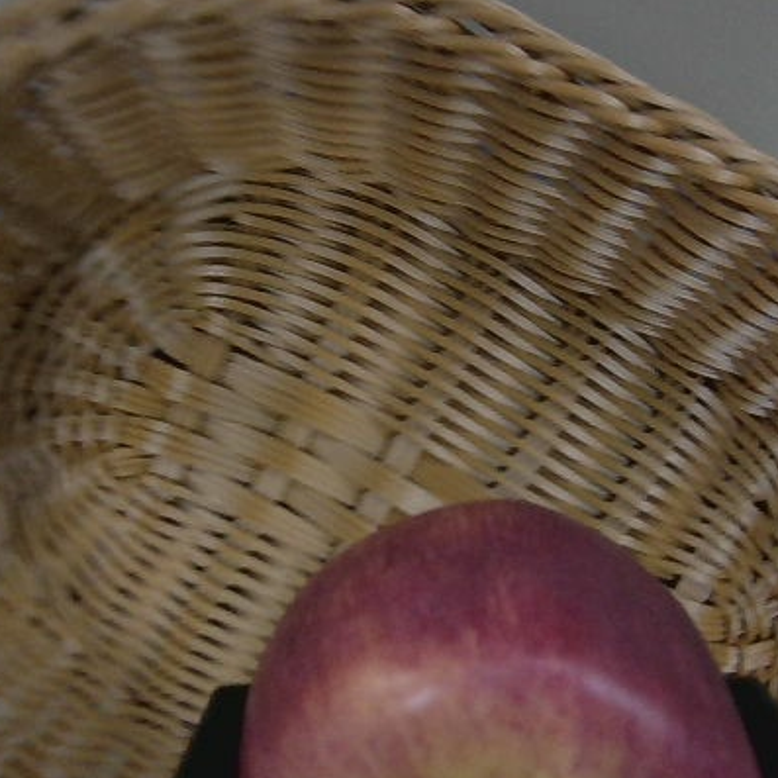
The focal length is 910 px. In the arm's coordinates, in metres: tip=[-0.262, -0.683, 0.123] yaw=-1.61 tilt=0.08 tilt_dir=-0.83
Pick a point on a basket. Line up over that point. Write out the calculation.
Basket: pixel (240, 257)
Where the gripper would land: (484, 724)
Gap right in the image ≈ -0.055 m
Gap up in the image ≈ 0.094 m
Image right, in the arm's axes = (cos(yaw), sin(yaw)) = (cos(-1.61), sin(-1.61)) = (-0.039, -0.999)
Image up, in the arm's axes = (-sin(yaw), cos(yaw)) = (0.999, -0.039)
Move = gap right * image right + gap up * image up = -0.055 * (-0.039, -0.999) + 0.094 * (0.999, -0.039) = (0.096, 0.051) m
Target = tip + move = (-0.262, -0.683) + (0.096, 0.051) = (-0.166, -0.632) m
Distance to move = sqrt(0.096^2 + 0.051^2) = 0.109 m
Already lined up (within 0.02 m)? 0.109 >= 0.02, so no
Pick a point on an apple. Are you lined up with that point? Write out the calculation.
Apple: pixel (483, 688)
Where the gripper would land: (484, 724)
Gap right in the image ≈ -0.005 m
Gap up in the image ≈ 0.022 m
Image right, in the arm's axes = (cos(yaw), sin(yaw)) = (cos(-1.61), sin(-1.61)) = (-0.039, -0.999)
Image up, in the arm's axes = (-sin(yaw), cos(yaw)) = (0.999, -0.039)
Move = gap right * image right + gap up * image up = -0.005 * (-0.039, -0.999) + 0.022 * (0.999, -0.039) = (0.022, 0.004) m
Target = tip + move = (-0.262, -0.683) + (0.022, 0.004) = (-0.240, -0.679) m
Distance to move = sqrt(0.022^2 + 0.004^2) = 0.022 m
Lined up (within 0.02 m)? 0.022 >= 0.02, so no
